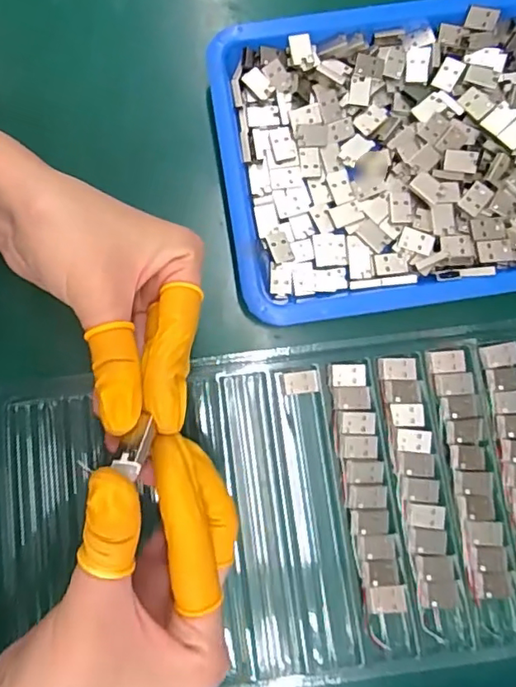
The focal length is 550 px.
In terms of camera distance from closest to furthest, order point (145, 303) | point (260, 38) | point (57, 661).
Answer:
point (57, 661), point (145, 303), point (260, 38)

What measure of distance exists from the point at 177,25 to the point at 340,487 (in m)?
0.29

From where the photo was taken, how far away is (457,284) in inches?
11.73

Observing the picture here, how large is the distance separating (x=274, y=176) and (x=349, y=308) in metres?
0.09

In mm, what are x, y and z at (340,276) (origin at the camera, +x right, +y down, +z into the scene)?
(46, -40, 311)

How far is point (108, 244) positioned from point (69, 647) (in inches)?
5.65

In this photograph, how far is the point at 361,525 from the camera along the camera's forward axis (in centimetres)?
30.9

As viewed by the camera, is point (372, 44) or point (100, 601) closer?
point (100, 601)

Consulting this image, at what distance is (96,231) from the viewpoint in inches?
8.67

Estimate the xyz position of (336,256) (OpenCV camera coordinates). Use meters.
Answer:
(0.044, -0.051, 0.309)

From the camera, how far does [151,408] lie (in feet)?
0.69

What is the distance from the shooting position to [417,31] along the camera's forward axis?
304mm

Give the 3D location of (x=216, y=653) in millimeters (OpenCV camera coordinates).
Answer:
(-16, 110, 225)

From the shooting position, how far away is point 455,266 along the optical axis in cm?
30.0

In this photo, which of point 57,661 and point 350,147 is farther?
point 350,147

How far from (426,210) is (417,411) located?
10.9cm

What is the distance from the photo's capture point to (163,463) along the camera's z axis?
21.6cm

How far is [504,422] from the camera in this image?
316 millimetres

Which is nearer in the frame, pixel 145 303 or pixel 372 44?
pixel 145 303

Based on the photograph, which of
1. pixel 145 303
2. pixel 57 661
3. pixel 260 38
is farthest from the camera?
pixel 260 38

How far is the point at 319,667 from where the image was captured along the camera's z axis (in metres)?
0.31

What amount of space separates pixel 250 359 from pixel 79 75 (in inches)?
7.93

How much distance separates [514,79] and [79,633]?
1.105ft
